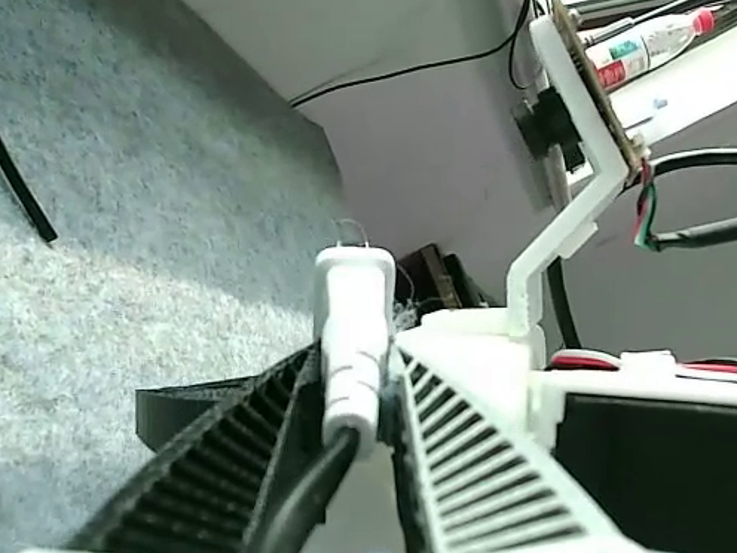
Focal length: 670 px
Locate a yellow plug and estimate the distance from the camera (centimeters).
not in this picture
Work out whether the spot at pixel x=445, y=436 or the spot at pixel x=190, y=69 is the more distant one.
spot at pixel x=190, y=69
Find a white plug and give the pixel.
x=354, y=302
